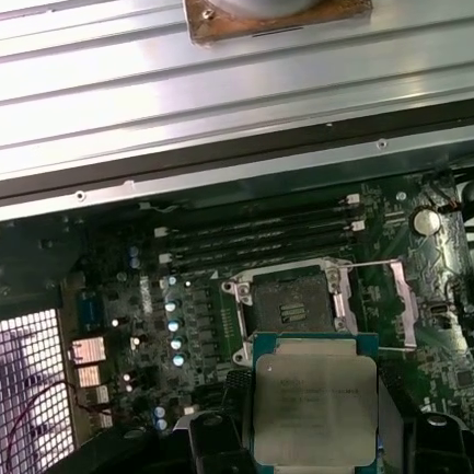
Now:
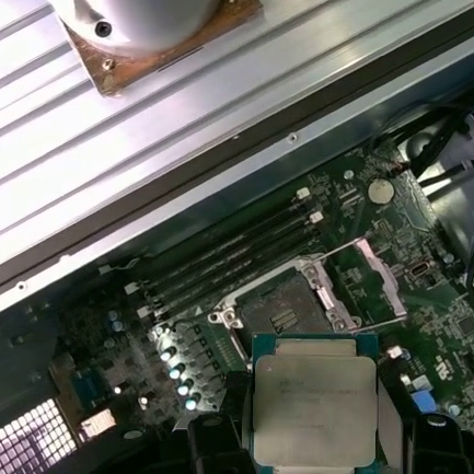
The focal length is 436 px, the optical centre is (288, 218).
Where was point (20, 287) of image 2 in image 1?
[78, 196]
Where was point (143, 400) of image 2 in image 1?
[136, 340]
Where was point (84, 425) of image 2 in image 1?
[75, 344]
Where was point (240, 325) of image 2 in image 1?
[249, 302]
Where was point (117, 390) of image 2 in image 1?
[115, 322]
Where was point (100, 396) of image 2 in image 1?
[96, 323]
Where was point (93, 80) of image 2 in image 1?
[189, 24]
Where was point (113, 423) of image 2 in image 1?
[102, 352]
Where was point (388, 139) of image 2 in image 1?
[449, 175]
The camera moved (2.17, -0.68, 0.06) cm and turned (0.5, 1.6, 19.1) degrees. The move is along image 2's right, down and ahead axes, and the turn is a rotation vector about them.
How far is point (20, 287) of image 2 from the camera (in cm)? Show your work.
In image 1: (78, 196)
Lens distortion: small
With the camera's turn undone = (78, 196) rotated by (-0.5, -1.6, -19.1) degrees = (68, 272)
Disparity in x = 68 - 20 = 48 px
Pixels from centre = 68 - 288 = -220 px
Depth = (focal length × move right - pixels from centre × move ahead) / disparity = (436 × 2.17 - (-220) × 0.06) / 48 = (946.12 - (-13.2)) / 48 = 959.32 / 48 = 20.0 cm
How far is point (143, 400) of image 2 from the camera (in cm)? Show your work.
In image 1: (136, 340)
Lens distortion: small
With the camera's turn undone = (136, 340) rotated by (-0.5, -1.6, -19.1) degrees = (172, 391)
Disparity in x = 172 - 143 = 29 px
Pixels from centre = 172 - 288 = -116 px
Depth = (focal length × move right - pixels from centre × move ahead) / disparity = (436 × 2.17 - (-116) × 0.06) / 29 = (946.12 - (-6.96)) / 29 = 953.08 / 29 = 32.9 cm
